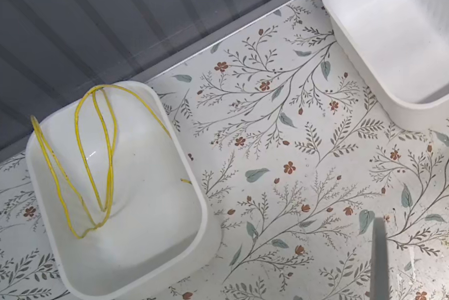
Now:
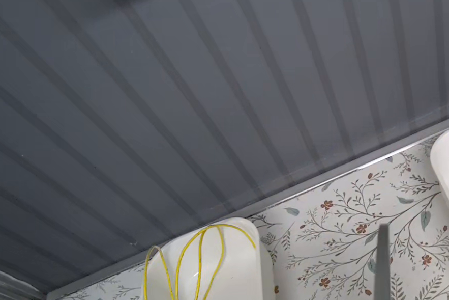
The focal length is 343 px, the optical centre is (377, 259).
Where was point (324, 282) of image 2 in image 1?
[239, 141]
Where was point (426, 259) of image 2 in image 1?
[333, 105]
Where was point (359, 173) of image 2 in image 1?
[248, 31]
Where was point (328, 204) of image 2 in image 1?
[223, 66]
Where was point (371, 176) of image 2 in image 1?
[262, 33]
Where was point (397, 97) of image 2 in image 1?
out of view
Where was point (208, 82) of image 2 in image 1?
out of view
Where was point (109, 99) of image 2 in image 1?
out of view
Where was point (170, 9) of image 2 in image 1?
out of view
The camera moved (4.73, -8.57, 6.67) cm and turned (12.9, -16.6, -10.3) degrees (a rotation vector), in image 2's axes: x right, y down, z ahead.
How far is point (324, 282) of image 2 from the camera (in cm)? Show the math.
Match in image 1: (239, 141)
Lens distortion: small, but non-square pixels can throw off triangulation
Estimated depth ≈ 46.1 cm
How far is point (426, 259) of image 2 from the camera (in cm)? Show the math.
Match in image 1: (333, 105)
Lens distortion: small, but non-square pixels can throw off triangulation
Estimated depth ≈ 44.3 cm
